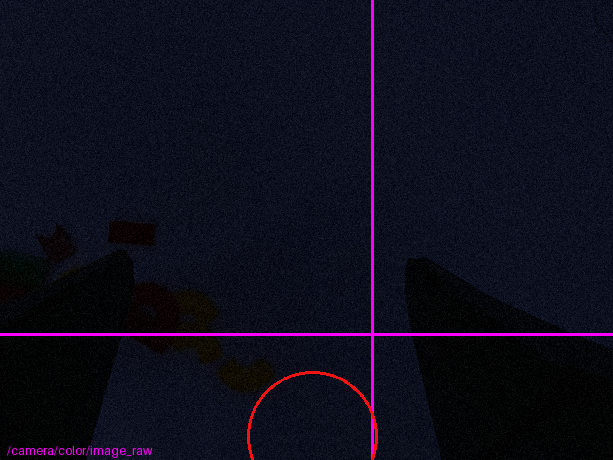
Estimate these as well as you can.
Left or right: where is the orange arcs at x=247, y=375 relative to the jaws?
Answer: To line up with the orange arcs at x=247, y=375, the gripper must shift left.
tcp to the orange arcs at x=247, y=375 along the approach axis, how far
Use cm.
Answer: Projected onto the approach axis, the distance from the fingertips to the orange arcs at x=247, y=375 comes to 5.3 centimetres.
